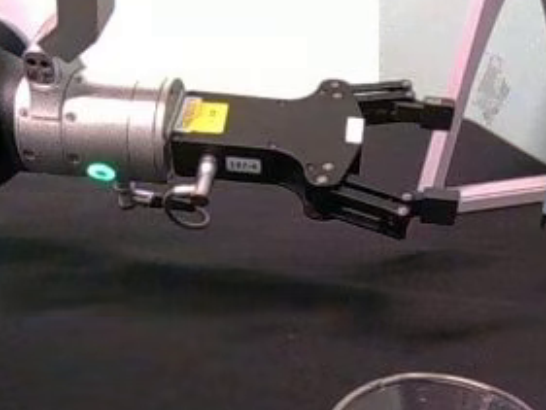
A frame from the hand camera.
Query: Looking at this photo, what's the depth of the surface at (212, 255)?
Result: 56.4 cm
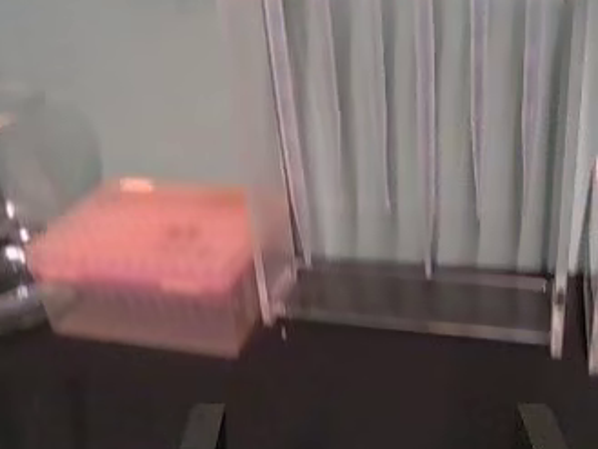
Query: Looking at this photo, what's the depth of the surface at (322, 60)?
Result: 36.6 cm
